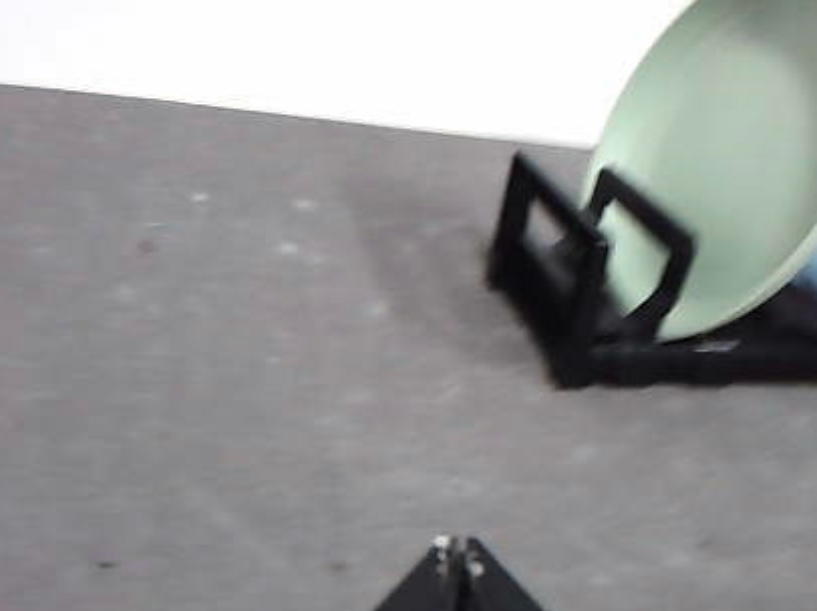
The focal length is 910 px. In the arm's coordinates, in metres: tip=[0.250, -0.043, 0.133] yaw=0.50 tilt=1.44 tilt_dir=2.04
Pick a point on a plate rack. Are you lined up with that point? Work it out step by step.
Plate rack: pixel (574, 294)
Going straight down, the gripper lands: below the image
Gap right in the image ~ 0.070 m
Gap up in the image ~ 0.300 m
Image right, in the arm's axes = (cos(yaw), sin(yaw)) = (cos(0.50), sin(0.50)) = (0.878, 0.479)
Image up, in the arm's axes = (-sin(yaw), cos(yaw)) = (-0.479, 0.878)
Move = gap right * image right + gap up * image up = 0.070 * (0.878, 0.479) + 0.300 * (-0.479, 0.878) = (-0.082, 0.297) m
Target = tip + move = (0.250, -0.043) + (-0.082, 0.297) = (0.168, 0.254) m
Length of the move = sqrt((-0.082)**2 + 0.297**2) = 0.308 m
Lined up (within 0.02 m)? 0.308 >= 0.02, so no
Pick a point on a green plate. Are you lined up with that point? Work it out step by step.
Green plate: pixel (745, 143)
Going straight down, the gripper lands: below the image
Gap right in the image ~ 0.150 m
Gap up in the image ~ 0.369 m
Image right, in the arm's axes = (cos(yaw), sin(yaw)) = (cos(0.50), sin(0.50)) = (0.878, 0.479)
Image up, in the arm's axes = (-sin(yaw), cos(yaw)) = (-0.479, 0.878)
Move = gap right * image right + gap up * image up = 0.150 * (0.878, 0.479) + 0.369 * (-0.479, 0.878) = (-0.045, 0.396) m
Target = tip + move = (0.250, -0.043) + (-0.045, 0.396) = (0.205, 0.353) m
Length of the move = sqrt((-0.045)**2 + 0.396**2) = 0.399 m
Lined up (within 0.02 m)? 0.399 >= 0.02, so no
